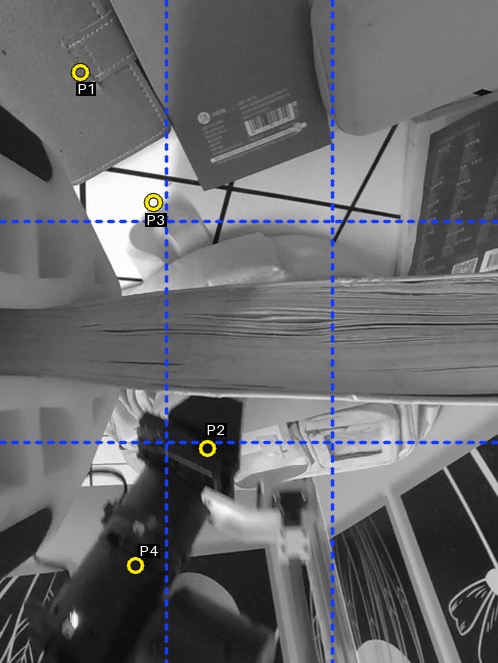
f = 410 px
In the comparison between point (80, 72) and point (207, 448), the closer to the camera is point (80, 72).
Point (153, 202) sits 29.5 centimeters from the camera.
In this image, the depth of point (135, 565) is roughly 23.5 centimeters.
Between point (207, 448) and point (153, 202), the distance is 17.8 centimeters.
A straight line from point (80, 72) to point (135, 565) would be 27.2 centimeters long.
